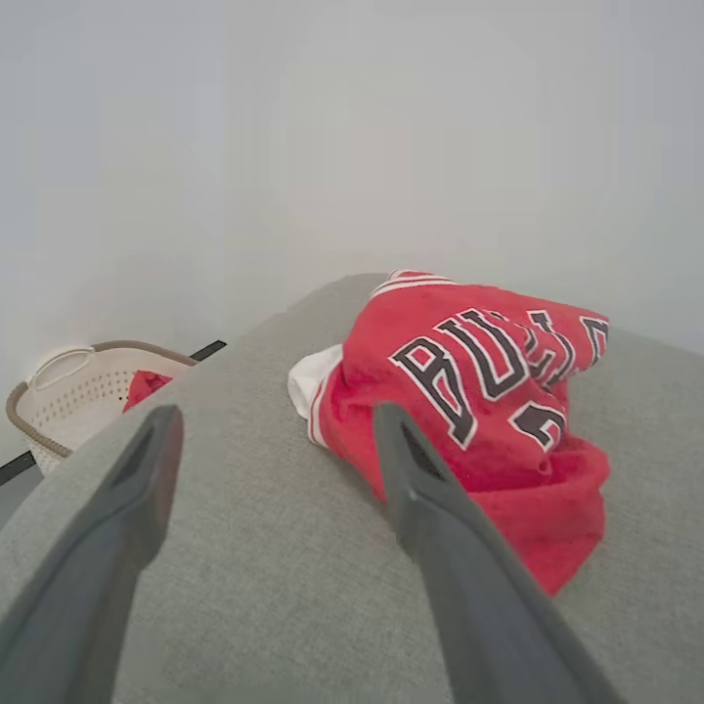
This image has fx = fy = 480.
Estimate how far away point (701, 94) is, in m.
0.482
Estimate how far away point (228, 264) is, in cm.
93.9
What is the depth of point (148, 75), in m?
0.683
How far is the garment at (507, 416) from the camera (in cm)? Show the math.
Actual size ≈ 14.6 cm
Opposite edges: (352, 329), (607, 472)
Apparent size = √((607 - 352)² + (472 - 329)²) = 292 px
Depth = focal length × actual size / apparent size = 480 × 14.6 / 292 = 24.0 cm
